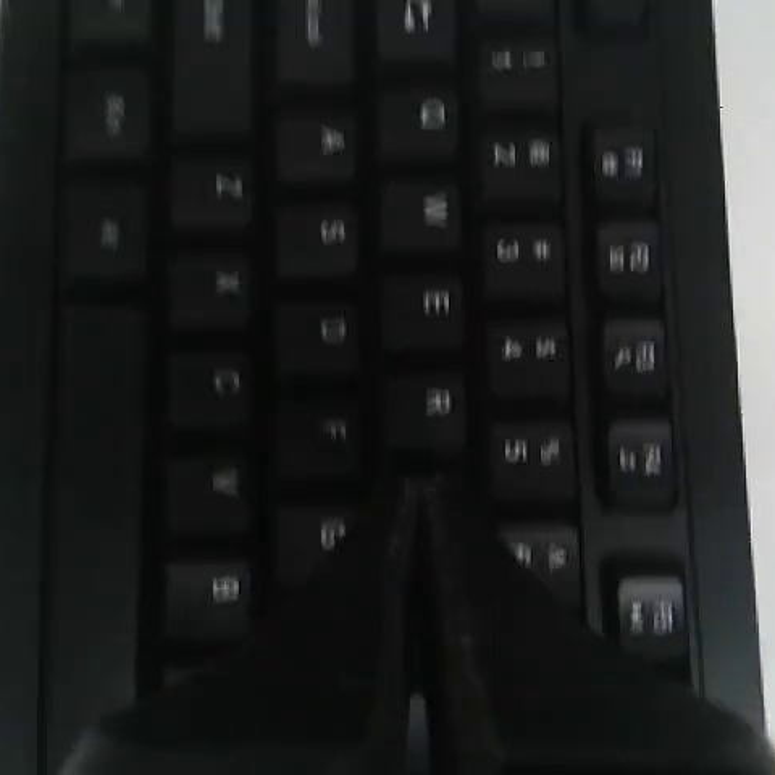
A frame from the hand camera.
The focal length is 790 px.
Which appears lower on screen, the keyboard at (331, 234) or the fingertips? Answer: the fingertips
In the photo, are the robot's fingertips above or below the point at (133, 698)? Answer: above
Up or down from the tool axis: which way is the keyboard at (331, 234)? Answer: up
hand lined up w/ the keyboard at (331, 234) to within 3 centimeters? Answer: nope
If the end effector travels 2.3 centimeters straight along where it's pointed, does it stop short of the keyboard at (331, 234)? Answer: yep
